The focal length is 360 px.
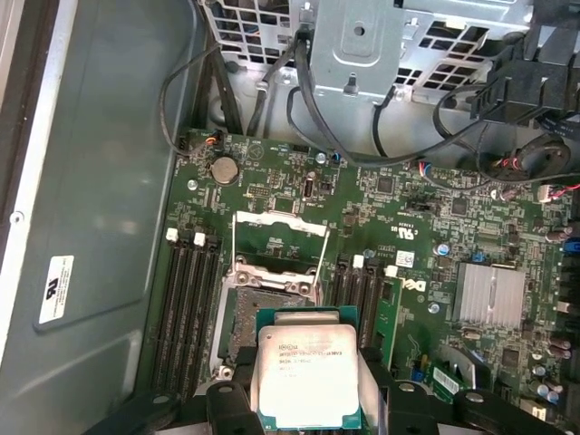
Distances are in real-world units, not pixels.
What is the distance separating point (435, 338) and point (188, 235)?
0.196 meters

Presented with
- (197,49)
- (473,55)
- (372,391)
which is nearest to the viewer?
(372,391)

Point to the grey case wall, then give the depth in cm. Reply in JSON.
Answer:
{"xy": [100, 181], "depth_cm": 18.6}

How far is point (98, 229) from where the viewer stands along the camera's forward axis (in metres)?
0.192

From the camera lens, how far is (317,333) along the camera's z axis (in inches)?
6.24

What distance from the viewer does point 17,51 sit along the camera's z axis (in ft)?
0.426

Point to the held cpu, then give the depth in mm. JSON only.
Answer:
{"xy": [309, 372], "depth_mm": 153}

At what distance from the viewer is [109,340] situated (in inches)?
8.79

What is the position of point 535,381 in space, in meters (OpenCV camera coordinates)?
(0.182, 0.118, 0.262)

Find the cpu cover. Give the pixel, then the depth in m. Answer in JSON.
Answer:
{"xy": [280, 218], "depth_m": 0.274}

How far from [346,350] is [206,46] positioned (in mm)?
245

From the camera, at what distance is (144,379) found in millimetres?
267

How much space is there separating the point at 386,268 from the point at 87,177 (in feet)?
0.643

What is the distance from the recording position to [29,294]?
0.484ft

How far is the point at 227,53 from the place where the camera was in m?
0.282

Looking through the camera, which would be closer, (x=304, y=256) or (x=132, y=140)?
(x=132, y=140)

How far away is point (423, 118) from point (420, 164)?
0.057 metres

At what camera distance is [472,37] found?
0.215 meters

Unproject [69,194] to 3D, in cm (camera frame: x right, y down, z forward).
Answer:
(-9.9, -1.2, 16.2)

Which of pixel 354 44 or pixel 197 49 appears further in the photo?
pixel 197 49
